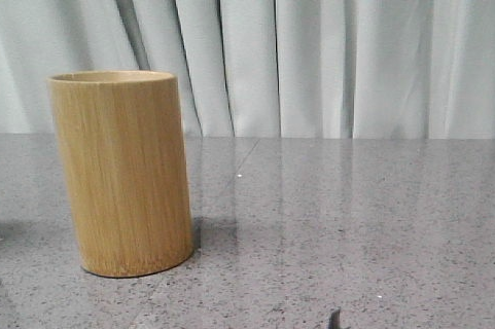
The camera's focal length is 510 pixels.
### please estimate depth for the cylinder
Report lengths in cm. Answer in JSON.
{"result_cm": 32.4}

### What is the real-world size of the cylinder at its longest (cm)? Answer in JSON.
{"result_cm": 15.0}

